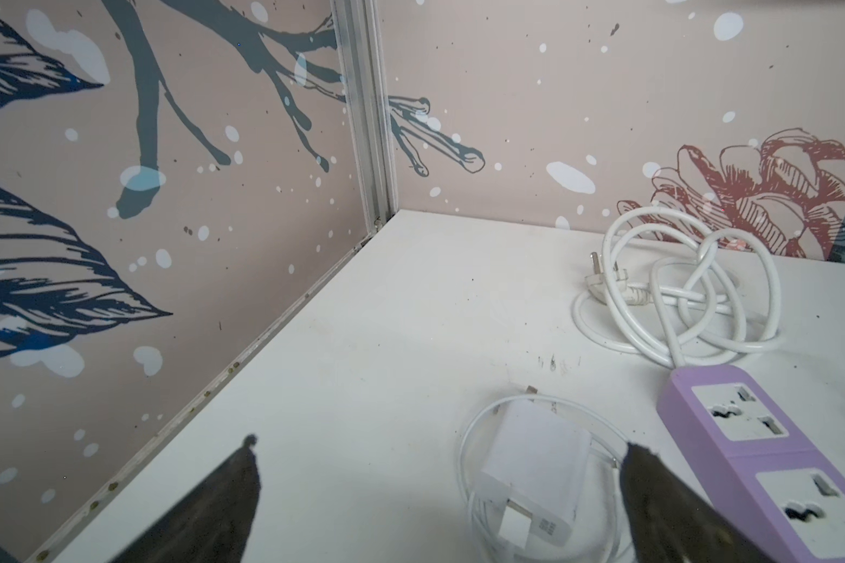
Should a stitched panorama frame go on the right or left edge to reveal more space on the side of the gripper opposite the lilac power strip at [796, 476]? left
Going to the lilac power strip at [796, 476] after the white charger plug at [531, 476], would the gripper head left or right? right
